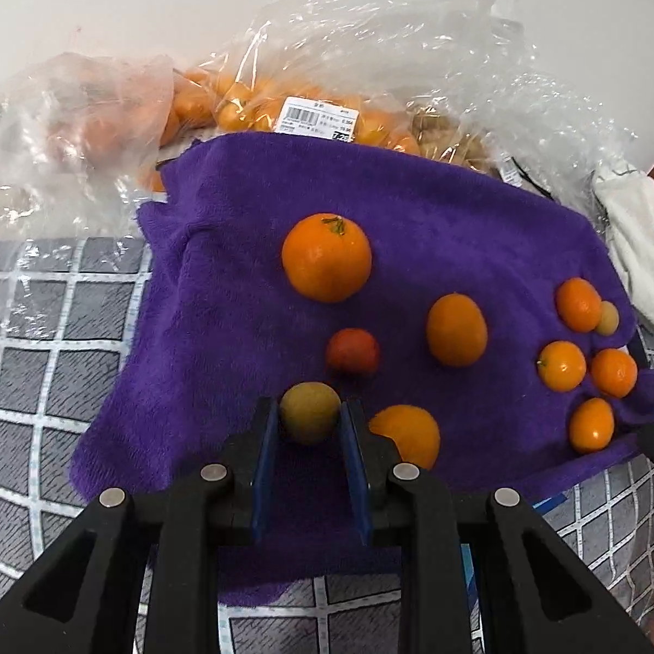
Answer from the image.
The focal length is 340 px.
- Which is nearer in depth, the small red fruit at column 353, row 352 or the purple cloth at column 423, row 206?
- The small red fruit.
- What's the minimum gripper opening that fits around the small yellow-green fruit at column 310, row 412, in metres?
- 0.023 metres.
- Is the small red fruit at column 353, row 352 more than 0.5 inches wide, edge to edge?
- Yep.
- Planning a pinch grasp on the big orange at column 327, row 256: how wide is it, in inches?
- 1.7 inches.
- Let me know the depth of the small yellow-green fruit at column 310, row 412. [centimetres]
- 11.7 centimetres.
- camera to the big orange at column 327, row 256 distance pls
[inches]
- 5.7 inches.
